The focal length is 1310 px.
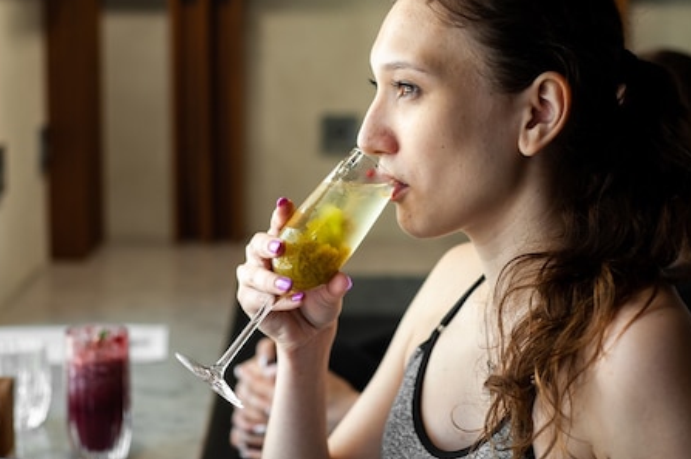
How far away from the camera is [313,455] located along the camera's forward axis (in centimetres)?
173

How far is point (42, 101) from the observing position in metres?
3.43

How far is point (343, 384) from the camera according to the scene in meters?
2.27

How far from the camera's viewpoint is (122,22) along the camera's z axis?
3774 millimetres

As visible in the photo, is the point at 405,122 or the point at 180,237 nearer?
the point at 405,122

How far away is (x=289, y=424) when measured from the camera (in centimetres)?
173

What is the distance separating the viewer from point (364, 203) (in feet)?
4.80

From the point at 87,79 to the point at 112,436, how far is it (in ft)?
6.05

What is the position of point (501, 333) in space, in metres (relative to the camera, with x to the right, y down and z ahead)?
(0.17, 0.11, 1.47)

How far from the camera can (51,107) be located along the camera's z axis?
3.48 metres

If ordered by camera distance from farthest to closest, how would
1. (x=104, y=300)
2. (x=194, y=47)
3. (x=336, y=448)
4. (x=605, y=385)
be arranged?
1. (x=194, y=47)
2. (x=104, y=300)
3. (x=336, y=448)
4. (x=605, y=385)

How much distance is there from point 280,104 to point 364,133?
245 cm

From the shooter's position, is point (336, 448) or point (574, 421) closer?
point (574, 421)

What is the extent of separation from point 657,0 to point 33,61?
176cm

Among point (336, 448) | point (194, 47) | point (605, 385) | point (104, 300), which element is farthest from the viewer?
point (194, 47)

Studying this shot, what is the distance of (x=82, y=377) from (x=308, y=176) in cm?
203

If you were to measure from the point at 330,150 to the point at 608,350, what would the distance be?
2575mm

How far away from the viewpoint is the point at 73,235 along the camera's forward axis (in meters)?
3.56

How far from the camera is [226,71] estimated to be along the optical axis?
3767mm

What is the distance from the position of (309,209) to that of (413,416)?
310 millimetres

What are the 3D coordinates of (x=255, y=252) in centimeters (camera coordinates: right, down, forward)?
(-10, 3, 150)

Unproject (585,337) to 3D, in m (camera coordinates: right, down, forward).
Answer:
(0.24, 0.11, 1.35)
